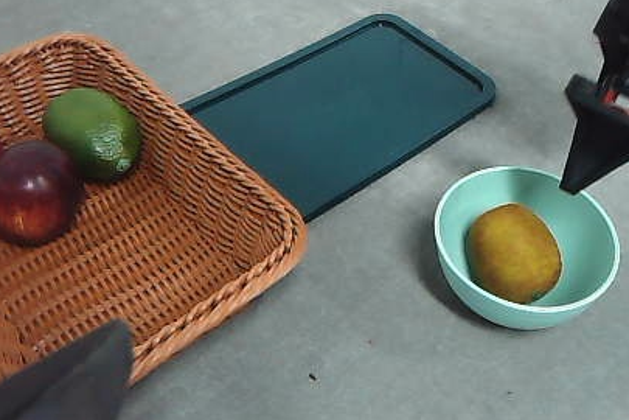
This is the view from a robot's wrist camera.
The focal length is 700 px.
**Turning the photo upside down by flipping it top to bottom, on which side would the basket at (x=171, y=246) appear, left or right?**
Left.

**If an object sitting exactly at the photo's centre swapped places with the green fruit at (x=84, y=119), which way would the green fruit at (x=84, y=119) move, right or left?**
Right.

